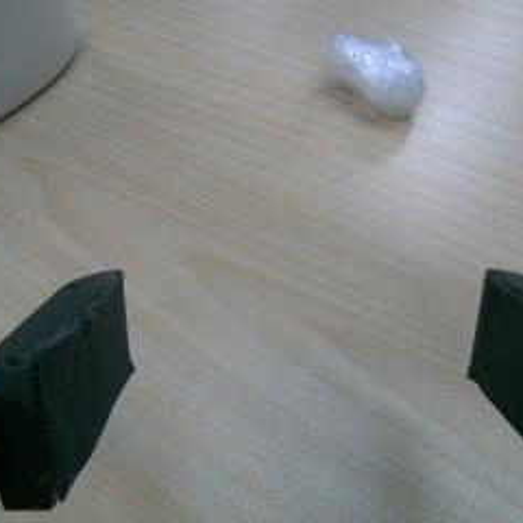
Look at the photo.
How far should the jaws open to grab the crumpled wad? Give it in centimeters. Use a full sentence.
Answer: The width across the crumpled wad works out to 2.9cm.
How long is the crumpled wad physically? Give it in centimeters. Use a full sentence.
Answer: The longest side of the crumpled wad is approximately 5.0cm.
